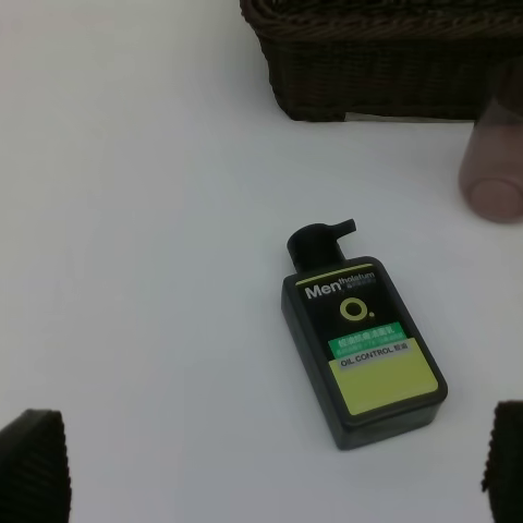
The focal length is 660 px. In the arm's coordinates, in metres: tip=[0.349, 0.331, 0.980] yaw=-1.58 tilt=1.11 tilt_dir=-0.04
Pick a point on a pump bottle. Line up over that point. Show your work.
Pump bottle: at (363, 353)
Spot straight below the gripper: below the image
Error right in the image ≈ 0.068 m
Error up in the image ≈ 0.147 m
Image right, in the arm's axes = (cos(yaw), sin(yaw)) = (cos(-1.58), sin(-1.58)) = (-0.009, -1.000)
Image up, in the arm's axes = (-sin(yaw), cos(yaw)) = (1.000, -0.009)
Move = error right × image right + error up × image up = 0.068 × (-0.009, -1.000) + 0.147 × (1.000, -0.009) = (0.146, -0.069) m
New position = tip + move = (0.349, 0.331) + (0.146, -0.069) = (0.495, 0.262) m
Length of the move = √(0.146² + (-0.069)²) = 0.161 m
Lined up already (within 0.02 m)? 0.161 ≥ 0.02, so no
